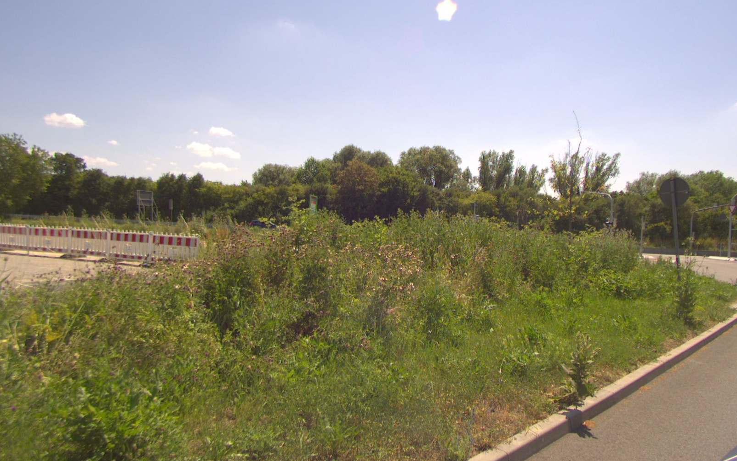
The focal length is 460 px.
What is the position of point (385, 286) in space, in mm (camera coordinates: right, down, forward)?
(189, 603, 5120)

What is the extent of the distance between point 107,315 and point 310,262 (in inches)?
82.9

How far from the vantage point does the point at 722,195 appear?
69335 mm

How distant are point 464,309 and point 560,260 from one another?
4834 millimetres

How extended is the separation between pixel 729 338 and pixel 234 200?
66846mm

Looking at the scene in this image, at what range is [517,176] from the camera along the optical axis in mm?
73508

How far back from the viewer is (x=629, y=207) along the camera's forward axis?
6488 centimetres

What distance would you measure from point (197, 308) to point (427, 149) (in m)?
74.6

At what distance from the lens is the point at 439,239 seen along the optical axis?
30.1 feet

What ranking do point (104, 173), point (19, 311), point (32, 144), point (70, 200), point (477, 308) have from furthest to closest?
point (104, 173) > point (70, 200) > point (32, 144) > point (477, 308) > point (19, 311)

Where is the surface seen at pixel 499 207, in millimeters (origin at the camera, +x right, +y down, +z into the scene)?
(18976, -3194, 66328)

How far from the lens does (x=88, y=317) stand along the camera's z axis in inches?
161

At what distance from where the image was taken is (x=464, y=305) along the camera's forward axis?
654 centimetres

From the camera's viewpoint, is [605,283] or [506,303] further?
[605,283]

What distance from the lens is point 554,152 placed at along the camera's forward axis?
13.5 meters

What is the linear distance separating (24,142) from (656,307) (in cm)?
4474

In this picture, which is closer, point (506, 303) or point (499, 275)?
point (506, 303)

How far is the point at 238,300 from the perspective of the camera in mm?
4237

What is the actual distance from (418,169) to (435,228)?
68.0 meters

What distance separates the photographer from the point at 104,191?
7195 cm

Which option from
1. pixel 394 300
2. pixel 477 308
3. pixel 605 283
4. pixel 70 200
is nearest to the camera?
pixel 394 300

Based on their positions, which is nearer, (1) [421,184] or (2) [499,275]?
(2) [499,275]

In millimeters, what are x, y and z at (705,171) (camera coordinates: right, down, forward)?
(58756, -9879, 80834)
